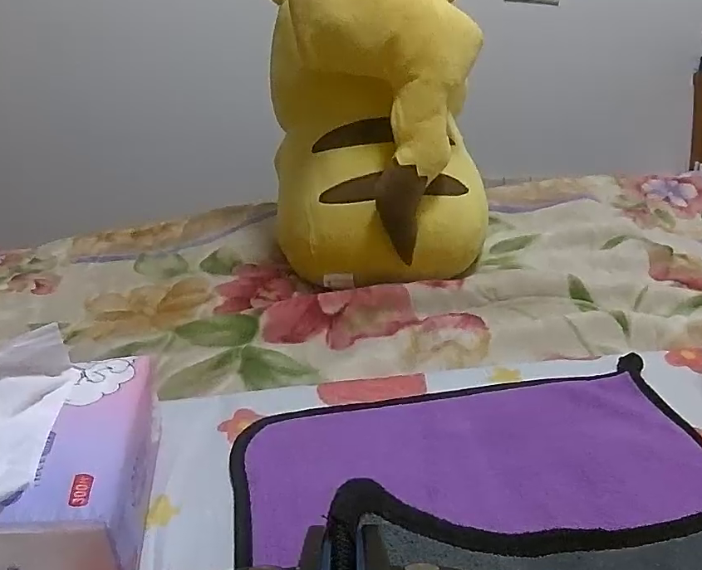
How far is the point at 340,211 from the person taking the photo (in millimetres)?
612

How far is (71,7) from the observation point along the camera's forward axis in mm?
1359

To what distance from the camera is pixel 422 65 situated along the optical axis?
0.562 metres

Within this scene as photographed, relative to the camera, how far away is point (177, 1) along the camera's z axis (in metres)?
1.414

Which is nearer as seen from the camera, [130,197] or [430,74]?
[430,74]

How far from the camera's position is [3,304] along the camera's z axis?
2.115ft

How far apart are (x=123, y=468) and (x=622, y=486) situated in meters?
0.267

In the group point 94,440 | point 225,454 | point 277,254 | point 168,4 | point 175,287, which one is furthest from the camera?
point 168,4

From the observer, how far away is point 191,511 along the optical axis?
312 mm

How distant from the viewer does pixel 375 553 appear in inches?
4.47

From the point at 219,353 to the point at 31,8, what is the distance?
4.393 feet

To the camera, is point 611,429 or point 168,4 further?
point 168,4

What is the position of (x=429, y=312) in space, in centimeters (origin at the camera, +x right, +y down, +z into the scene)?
(7.4, 2.5, 57.9)

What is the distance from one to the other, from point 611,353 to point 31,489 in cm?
45.7

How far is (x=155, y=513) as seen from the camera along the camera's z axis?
1.016ft

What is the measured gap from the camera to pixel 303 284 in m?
0.670

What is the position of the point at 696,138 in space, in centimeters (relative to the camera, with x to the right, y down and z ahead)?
(110.5, -52.3, 174.9)

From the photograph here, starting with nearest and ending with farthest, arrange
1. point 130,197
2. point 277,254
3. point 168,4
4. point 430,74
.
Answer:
1. point 430,74
2. point 277,254
3. point 168,4
4. point 130,197

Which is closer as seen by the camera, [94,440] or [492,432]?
[94,440]

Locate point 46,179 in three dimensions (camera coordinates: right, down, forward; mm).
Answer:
(-806, -311, 1507)

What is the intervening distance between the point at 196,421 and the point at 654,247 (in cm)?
63.4

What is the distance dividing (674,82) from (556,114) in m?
0.447

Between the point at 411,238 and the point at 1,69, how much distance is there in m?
1.349
